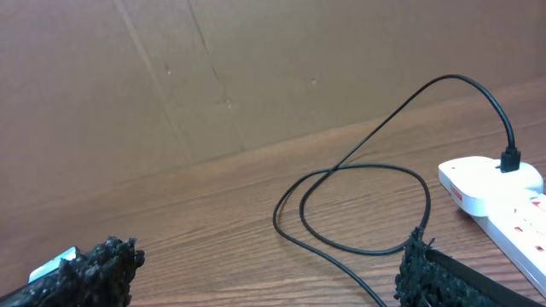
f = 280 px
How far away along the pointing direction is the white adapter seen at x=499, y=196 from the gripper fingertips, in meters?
0.149 meters

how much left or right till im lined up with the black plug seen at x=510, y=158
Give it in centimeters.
right: 22.5 centimeters

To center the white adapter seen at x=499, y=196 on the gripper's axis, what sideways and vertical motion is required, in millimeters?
right: 216 millimeters / down: 74 millimeters

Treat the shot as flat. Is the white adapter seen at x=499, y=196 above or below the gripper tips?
above

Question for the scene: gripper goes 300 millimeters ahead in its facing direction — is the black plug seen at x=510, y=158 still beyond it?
no

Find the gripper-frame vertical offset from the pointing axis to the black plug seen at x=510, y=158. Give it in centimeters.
down: 4.1 centimeters

